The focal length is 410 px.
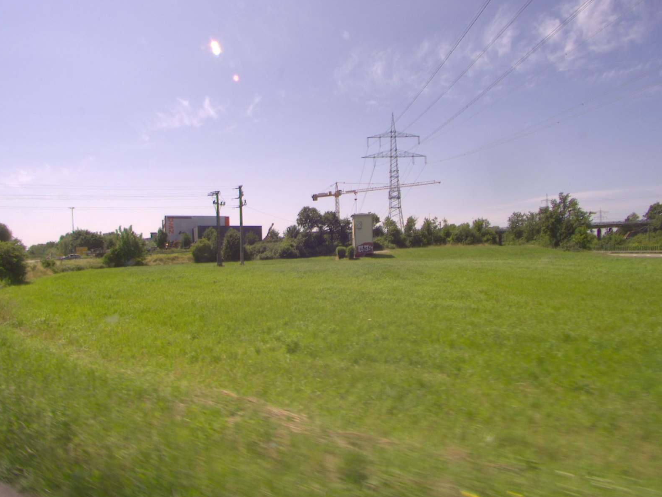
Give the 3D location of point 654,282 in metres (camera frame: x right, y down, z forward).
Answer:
(20.15, 2.05, 26.31)

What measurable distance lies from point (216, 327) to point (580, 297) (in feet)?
59.6

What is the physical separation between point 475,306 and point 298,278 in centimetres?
2259

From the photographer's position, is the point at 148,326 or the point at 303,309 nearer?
the point at 148,326

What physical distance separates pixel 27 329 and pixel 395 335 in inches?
455

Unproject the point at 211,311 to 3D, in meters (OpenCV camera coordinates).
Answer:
(-5.24, 2.67, 17.92)

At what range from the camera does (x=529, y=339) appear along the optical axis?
38.0ft

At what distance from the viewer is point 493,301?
67.3 feet

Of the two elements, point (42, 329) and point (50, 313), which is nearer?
point (42, 329)

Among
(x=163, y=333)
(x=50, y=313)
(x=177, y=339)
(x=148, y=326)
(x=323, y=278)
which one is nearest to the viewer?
(x=177, y=339)

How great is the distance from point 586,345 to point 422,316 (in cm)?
556

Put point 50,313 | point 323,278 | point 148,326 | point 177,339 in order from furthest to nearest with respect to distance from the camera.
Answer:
point 323,278 > point 50,313 > point 148,326 > point 177,339

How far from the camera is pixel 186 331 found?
14.0 meters

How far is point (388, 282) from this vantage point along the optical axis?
98.8 feet

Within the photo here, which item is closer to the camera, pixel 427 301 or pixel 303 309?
pixel 303 309

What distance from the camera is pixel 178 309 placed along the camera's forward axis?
19.2 meters

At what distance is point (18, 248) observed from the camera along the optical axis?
43.6m

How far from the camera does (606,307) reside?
1676 cm

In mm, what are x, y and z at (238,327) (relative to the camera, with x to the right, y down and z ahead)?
(-3299, 2695, 14540)

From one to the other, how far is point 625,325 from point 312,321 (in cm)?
1007

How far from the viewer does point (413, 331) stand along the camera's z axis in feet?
41.1

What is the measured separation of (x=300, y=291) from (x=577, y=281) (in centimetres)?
1879

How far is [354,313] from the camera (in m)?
16.3
